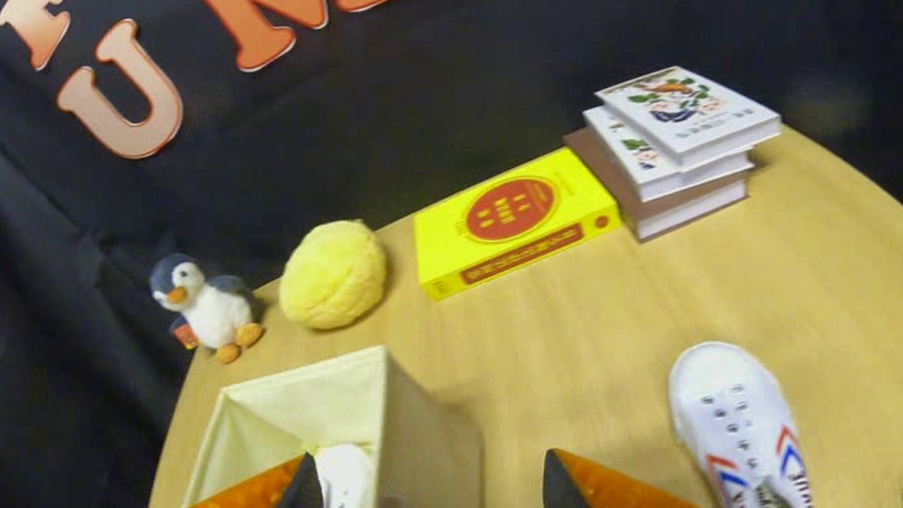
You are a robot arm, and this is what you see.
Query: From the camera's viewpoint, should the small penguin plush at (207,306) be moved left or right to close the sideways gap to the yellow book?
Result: right
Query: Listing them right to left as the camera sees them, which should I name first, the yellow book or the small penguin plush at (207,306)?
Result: the yellow book
